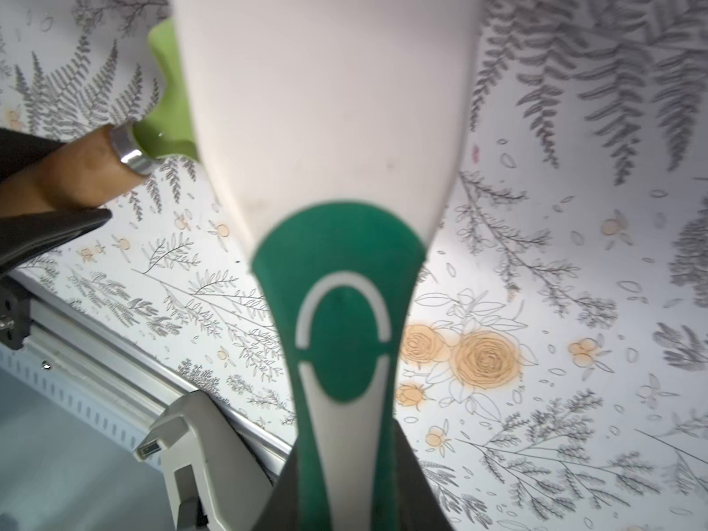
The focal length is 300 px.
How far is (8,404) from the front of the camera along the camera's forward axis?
0.330 m

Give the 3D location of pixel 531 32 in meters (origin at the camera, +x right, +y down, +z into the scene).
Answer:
(0.078, -0.096, 0.133)

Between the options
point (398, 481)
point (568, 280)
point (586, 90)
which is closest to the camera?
point (398, 481)

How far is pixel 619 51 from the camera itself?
129mm

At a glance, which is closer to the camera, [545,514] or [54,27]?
[54,27]

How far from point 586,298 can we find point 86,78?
32.3 cm

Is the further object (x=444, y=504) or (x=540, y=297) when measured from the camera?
(x=444, y=504)

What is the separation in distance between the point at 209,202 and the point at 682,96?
244mm

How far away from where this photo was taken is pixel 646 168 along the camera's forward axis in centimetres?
13.9

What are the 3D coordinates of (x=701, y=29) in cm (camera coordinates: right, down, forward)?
(13.8, -8.8, 12.2)

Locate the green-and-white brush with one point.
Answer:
(333, 116)

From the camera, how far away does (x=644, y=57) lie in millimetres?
128

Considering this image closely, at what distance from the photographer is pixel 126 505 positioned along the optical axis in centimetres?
34.1

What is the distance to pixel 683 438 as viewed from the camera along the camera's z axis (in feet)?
0.572

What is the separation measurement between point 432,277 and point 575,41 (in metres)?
0.118

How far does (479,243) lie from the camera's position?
0.543ft

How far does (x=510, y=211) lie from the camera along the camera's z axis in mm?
157
